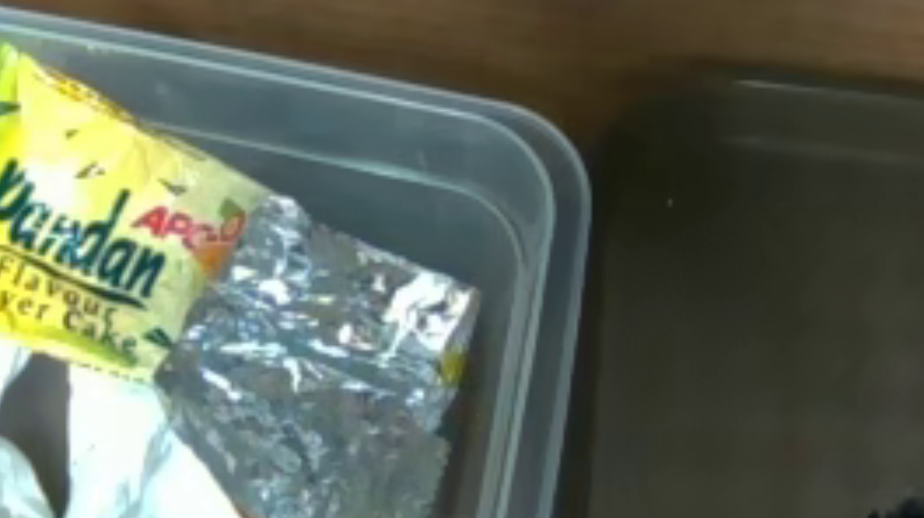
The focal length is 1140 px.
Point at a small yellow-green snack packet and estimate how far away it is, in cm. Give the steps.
Pixel: (57, 232)
Edges: (1, 331), (122, 114)
Size in pixels = sqrt((122 - 1)^2 + (331 - 114)^2) = 248 px
Real size ≈ 5.1 cm
Depth = focal length * real size / size in pixels = 1140 * 5.1 / 248 = 23.4 cm
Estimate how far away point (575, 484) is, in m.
0.284
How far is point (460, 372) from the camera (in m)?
0.253
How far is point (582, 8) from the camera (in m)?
0.340
